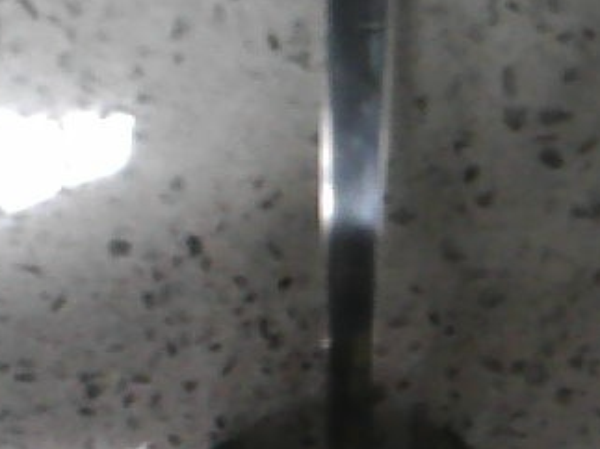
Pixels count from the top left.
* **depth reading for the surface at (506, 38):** 10.8 centimeters
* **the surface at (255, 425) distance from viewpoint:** 12.2 centimeters
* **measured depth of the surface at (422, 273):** 11.6 centimeters
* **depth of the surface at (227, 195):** 11.2 centimeters
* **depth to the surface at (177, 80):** 10.7 centimeters
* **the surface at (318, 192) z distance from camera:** 11.2 centimeters
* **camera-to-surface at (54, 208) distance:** 11.1 centimeters
